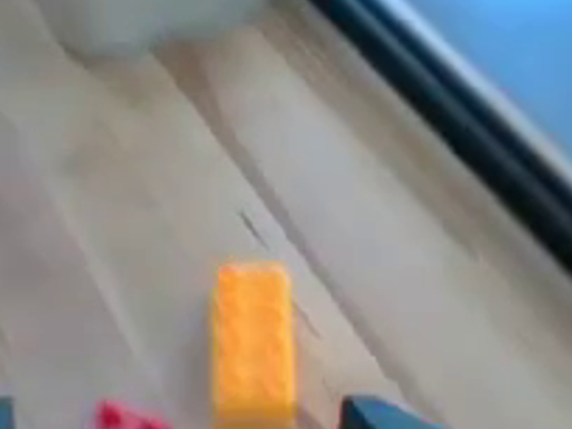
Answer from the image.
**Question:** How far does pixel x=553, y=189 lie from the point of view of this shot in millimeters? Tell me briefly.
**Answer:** Approximately 434 millimeters.

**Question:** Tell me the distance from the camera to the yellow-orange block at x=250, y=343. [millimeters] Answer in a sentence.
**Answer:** I'd estimate 360 millimeters.

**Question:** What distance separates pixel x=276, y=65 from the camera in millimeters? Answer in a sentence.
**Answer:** Pixel x=276, y=65 sits about 491 millimeters away.

